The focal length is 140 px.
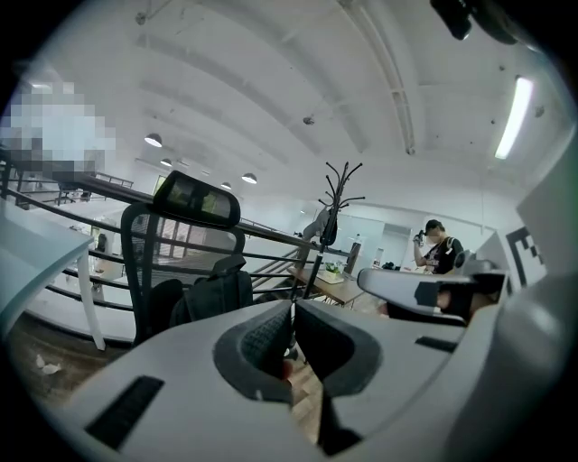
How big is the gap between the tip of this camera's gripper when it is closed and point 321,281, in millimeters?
1129

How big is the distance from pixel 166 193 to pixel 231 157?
489.1 cm

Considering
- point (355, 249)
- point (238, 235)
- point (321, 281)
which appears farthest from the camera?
point (355, 249)

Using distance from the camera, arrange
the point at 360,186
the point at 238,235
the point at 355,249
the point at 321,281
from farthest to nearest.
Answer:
the point at 360,186, the point at 355,249, the point at 321,281, the point at 238,235

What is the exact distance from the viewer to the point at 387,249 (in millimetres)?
3943

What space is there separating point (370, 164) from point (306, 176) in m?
1.993

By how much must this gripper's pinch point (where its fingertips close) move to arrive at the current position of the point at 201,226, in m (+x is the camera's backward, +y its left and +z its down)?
(-0.388, 0.373, -0.070)

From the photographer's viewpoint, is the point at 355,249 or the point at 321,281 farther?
the point at 355,249

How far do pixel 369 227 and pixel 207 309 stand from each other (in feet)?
15.567

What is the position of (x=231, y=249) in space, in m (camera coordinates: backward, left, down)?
(-0.631, 0.291, 0.091)

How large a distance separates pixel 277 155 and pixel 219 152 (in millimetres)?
2015

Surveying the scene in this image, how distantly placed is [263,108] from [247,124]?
75.2cm

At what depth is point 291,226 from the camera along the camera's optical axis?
196.41 inches

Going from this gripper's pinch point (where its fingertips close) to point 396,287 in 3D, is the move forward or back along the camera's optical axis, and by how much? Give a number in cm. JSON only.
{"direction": "back", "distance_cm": 1.9}

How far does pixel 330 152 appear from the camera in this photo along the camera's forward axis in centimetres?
342.4

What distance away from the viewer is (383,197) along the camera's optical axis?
107.89 inches

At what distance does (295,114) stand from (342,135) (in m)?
1.159

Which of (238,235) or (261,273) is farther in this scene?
(261,273)

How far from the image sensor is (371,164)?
2.868 m

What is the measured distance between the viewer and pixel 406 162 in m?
2.292

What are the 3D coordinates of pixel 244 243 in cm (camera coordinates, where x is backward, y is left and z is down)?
(-67.9, 24.2, 6.3)

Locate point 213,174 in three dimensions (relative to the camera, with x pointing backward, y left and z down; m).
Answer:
(-5.038, 3.264, -2.388)

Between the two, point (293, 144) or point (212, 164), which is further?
point (212, 164)

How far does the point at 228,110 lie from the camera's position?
250.8cm

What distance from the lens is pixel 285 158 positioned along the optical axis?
13.712ft

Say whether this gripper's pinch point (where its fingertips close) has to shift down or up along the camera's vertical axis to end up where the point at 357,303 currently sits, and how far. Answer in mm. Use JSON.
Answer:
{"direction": "down", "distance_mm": 1559}

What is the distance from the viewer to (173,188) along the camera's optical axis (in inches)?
14.54
